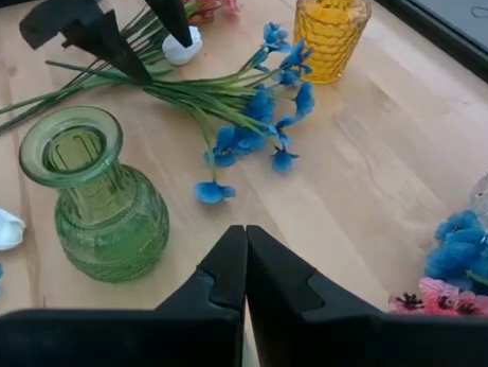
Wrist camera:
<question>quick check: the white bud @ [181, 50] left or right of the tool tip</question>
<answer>For the white bud @ [181, 50], it's left.</answer>
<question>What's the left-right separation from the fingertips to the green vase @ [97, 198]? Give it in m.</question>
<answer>Around 0.073 m to the left.</answer>
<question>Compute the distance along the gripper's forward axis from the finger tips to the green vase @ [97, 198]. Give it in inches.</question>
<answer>Estimated 2.8 in.</answer>
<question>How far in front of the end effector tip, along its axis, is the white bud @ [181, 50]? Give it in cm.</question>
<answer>Still 31.6 cm.</answer>
